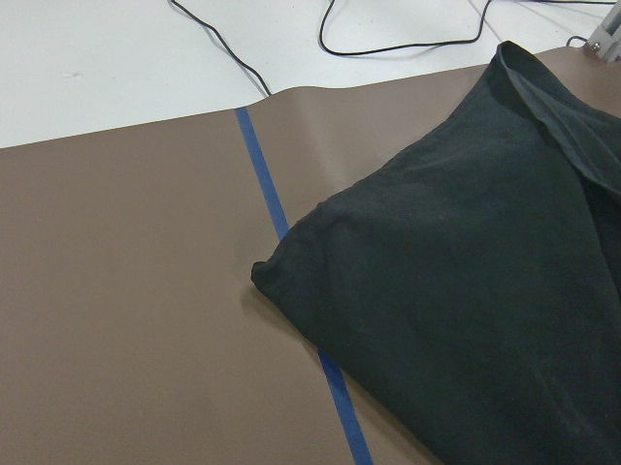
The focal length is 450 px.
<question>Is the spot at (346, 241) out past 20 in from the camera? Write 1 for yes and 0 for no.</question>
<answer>0</answer>
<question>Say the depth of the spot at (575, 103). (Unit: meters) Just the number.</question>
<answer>0.420</answer>
